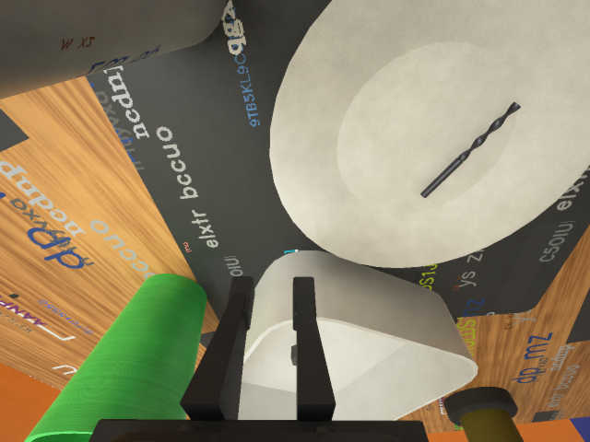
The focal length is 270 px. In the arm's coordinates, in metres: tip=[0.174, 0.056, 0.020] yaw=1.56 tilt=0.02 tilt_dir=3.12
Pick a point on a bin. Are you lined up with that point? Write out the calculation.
Bin: pixel (352, 354)
Where the gripper would land: (280, 196)
Gap right in the picture ≈ 0.076 m
Gap up in the picture ≈ -0.208 m
Picture right, in the arm's axes = (cos(yaw), sin(yaw)) = (cos(1.56), sin(1.56)) = (0.011, 1.000)
Picture up, in the arm's axes = (-sin(yaw), cos(yaw)) = (-1.000, 0.011)
Move = gap right * picture right + gap up * picture up = 0.076 * (0.011, 1.000) + (-0.208) * (-1.000, 0.011) = (0.209, 0.074) m
Target = tip + move = (0.174, 0.056) + (0.209, 0.074) = (0.383, 0.130) m
Length of the move = sqrt(0.209^2 + 0.074^2) = 0.222 m
Lined up (within 0.02 m)? 0.222 >= 0.02, so no
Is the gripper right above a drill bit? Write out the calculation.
Drill bit: pixel (466, 153)
Where the gripper would land: (280, 196)
Gap right in the picture ≈ 0.109 m
Gap up in the picture ≈ 0.034 m
Picture right, in the arm's axes = (cos(yaw), sin(yaw)) = (cos(1.56), sin(1.56)) = (0.011, 1.000)
Picture up, in the arm's axes = (-sin(yaw), cos(yaw)) = (-1.000, 0.011)
Move = gap right * picture right + gap up * picture up = 0.109 * (0.011, 1.000) + 0.034 * (-1.000, 0.011) = (-0.033, 0.109) m
Target = tip + move = (0.174, 0.056) + (-0.033, 0.109) = (0.141, 0.165) m
Length of the move = sqrt((-0.033)^2 + 0.109^2) = 0.114 m
Lined up (within 0.02 m)? 0.114 >= 0.02, so no
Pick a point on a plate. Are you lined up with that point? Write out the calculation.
Plate: pixel (419, 112)
Where the gripper would land: (280, 196)
Gap right in the picture ≈ 0.076 m
Gap up in the picture ≈ 0.056 m
Picture right, in the arm's axes = (cos(yaw), sin(yaw)) = (cos(1.56), sin(1.56)) = (0.011, 1.000)
Picture up, in the arm's axes = (-sin(yaw), cos(yaw)) = (-1.000, 0.011)
Move = gap right * picture right + gap up * picture up = 0.076 * (0.011, 1.000) + 0.056 * (-1.000, 0.011) = (-0.055, 0.077) m
Target = tip + move = (0.174, 0.056) + (-0.055, 0.077) = (0.119, 0.133) m
Length of the move = sqrt((-0.055)^2 + 0.077^2) = 0.095 m
Lined up (within 0.02 m)? 0.095 >= 0.02, so no
